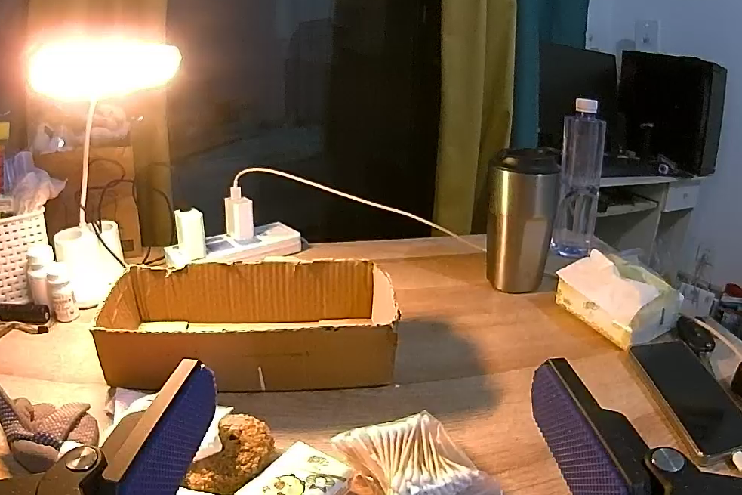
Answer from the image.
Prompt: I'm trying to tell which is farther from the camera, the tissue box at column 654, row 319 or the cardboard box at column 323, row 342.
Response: The tissue box

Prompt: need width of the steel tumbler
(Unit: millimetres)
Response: 78 millimetres

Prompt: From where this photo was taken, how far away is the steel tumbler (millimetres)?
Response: 496 millimetres

